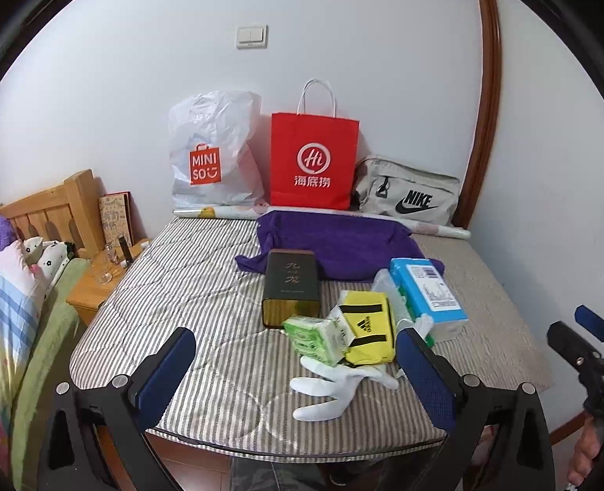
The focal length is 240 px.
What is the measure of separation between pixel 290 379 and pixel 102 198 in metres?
0.943

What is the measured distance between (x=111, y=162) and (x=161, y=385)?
957 mm

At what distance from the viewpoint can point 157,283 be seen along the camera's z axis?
1.280ft

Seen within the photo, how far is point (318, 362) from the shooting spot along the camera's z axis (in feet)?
0.877

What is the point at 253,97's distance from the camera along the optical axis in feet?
1.716

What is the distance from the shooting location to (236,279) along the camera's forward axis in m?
0.422

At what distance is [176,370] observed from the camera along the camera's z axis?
78 millimetres

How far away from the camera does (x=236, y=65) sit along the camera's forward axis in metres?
0.534

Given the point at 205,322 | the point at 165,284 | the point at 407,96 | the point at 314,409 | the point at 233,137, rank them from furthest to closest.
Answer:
1. the point at 407,96
2. the point at 233,137
3. the point at 165,284
4. the point at 205,322
5. the point at 314,409

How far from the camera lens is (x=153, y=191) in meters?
0.730

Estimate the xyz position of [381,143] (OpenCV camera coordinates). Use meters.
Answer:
(0.252, -0.327, 0.689)

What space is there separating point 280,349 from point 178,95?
0.753 meters

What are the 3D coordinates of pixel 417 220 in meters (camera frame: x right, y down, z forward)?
(0.336, -0.075, 0.638)

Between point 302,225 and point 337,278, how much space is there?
19.3 centimetres

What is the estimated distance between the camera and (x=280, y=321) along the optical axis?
0.327 m

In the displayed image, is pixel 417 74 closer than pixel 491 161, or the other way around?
pixel 417 74

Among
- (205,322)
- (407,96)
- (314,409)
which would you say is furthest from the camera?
(407,96)

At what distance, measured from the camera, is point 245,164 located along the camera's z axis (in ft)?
1.878

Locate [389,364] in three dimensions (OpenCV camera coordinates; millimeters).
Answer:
(125, 167, 294)

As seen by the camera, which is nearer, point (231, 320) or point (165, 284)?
point (231, 320)

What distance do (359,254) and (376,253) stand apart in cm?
4.1

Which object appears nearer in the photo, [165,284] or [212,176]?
[165,284]

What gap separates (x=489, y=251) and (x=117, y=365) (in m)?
1.030
